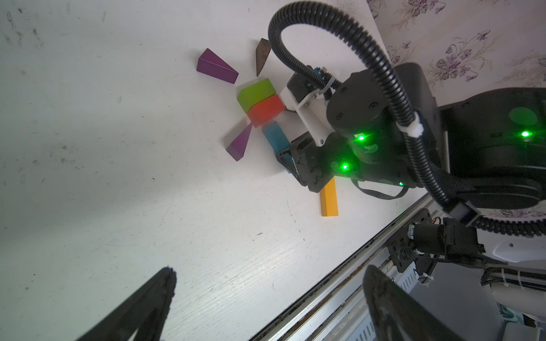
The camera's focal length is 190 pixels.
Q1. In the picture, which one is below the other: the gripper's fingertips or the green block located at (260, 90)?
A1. the gripper's fingertips

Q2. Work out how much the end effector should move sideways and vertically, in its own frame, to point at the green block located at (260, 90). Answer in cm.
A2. left 1.6 centimeters and up 5.1 centimeters

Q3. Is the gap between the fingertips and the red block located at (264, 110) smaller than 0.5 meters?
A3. yes

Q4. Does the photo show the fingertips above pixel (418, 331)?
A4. yes

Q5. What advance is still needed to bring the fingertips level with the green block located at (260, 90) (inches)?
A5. 11.3 inches

